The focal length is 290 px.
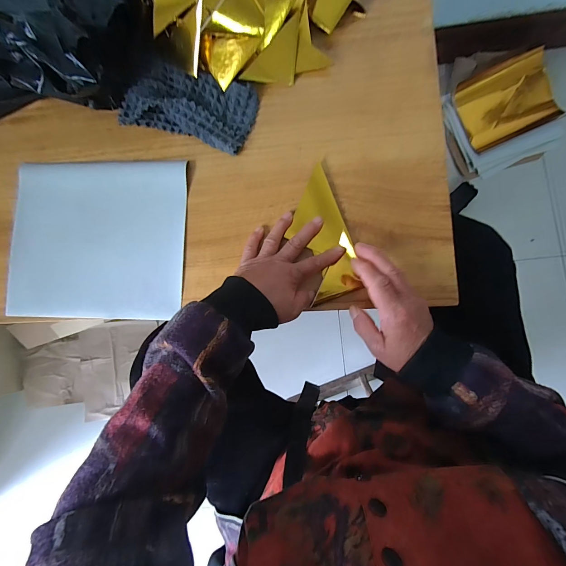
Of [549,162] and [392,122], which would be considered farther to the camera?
[549,162]

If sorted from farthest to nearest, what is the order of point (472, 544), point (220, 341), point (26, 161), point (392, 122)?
1. point (26, 161)
2. point (392, 122)
3. point (220, 341)
4. point (472, 544)

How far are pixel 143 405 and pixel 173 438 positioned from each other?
0.118ft

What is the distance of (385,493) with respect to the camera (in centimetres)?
21.6

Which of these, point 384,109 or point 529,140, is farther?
point 529,140

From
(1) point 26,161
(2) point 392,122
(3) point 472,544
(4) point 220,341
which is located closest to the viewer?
(3) point 472,544

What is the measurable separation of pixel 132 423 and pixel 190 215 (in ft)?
0.830

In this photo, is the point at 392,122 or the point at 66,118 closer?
the point at 392,122

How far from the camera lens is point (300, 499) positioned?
0.752ft

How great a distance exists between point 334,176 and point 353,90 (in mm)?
117

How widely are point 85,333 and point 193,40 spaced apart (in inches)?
31.91

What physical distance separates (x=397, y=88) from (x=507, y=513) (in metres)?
0.434

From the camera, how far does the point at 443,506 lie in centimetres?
19.7

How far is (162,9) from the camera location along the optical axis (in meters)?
0.351

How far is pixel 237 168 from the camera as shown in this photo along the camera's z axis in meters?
0.386

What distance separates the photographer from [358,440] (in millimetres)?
308

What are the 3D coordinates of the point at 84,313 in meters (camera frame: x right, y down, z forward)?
(-0.269, 0.041, 0.393)

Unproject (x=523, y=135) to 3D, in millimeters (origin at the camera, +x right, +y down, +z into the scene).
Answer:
(646, -395, 779)

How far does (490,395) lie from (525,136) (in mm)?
853

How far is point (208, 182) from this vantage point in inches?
15.24

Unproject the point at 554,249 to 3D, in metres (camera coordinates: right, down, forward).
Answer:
(0.708, -0.087, 0.756)

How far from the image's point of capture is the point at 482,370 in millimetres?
272

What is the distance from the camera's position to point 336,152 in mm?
373
